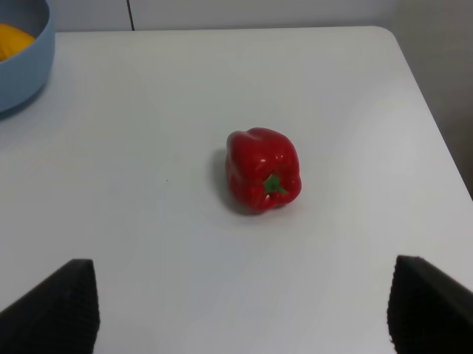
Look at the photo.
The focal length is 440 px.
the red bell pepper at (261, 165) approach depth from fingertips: 30.3 centimetres
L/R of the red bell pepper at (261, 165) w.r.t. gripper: right
